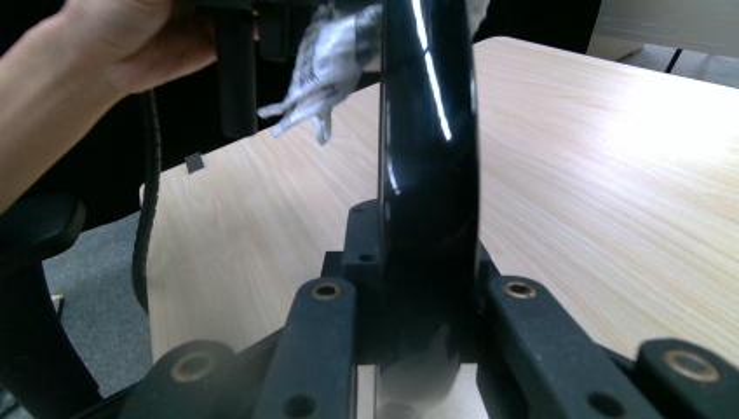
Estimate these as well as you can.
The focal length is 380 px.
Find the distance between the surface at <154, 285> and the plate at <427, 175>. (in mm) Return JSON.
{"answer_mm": 344}
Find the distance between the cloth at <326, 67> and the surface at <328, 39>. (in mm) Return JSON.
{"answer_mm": 16}
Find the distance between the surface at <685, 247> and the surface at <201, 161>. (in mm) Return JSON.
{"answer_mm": 506}
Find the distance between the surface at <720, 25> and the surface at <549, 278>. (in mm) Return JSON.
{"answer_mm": 1608}
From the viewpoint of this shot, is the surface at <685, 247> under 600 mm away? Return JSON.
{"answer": true}
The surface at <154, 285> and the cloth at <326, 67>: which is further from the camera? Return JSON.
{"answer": "surface at <154, 285>"}
